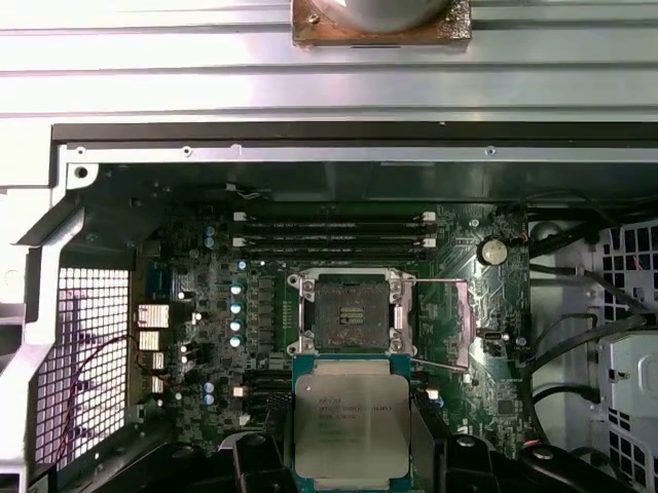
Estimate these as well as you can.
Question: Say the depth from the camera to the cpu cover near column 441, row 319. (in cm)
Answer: 32.5

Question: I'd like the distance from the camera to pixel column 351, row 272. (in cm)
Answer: 32.7

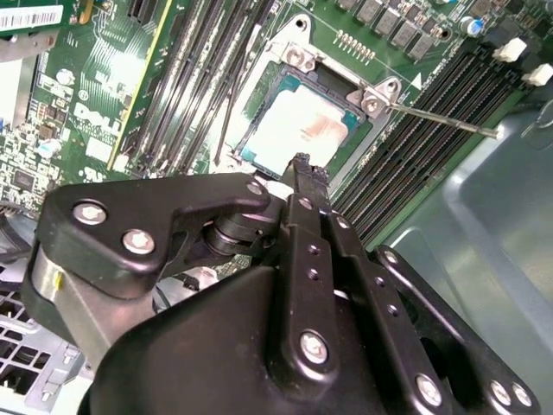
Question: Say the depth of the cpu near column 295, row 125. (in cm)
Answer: 18.1

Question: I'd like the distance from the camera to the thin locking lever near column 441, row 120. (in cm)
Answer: 13.9

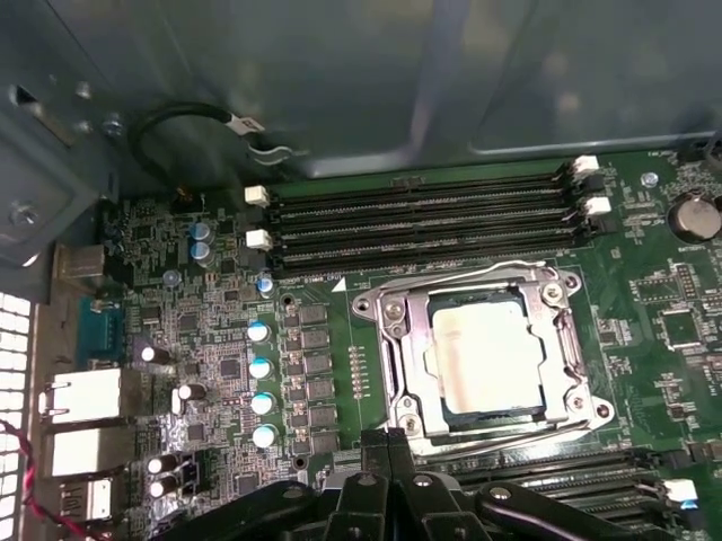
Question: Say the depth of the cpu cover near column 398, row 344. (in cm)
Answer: 18.6

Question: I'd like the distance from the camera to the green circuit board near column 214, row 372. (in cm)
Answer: 18.6

